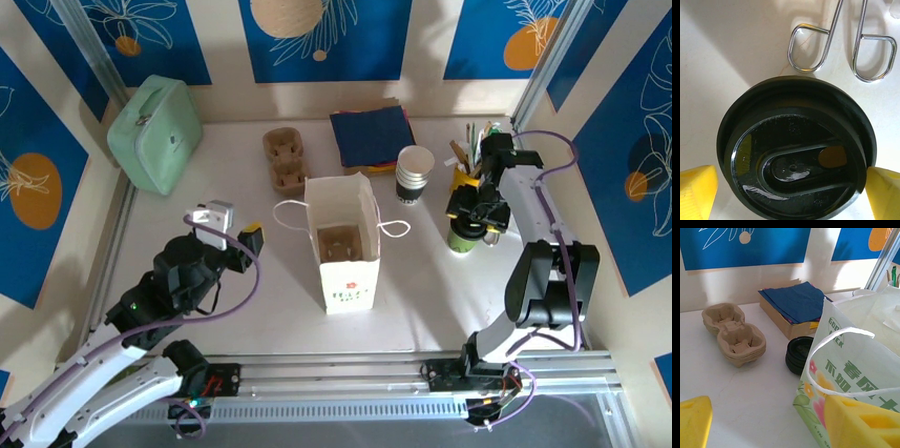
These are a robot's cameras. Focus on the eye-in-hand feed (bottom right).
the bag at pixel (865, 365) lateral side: Right.
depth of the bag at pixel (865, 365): 18 cm.
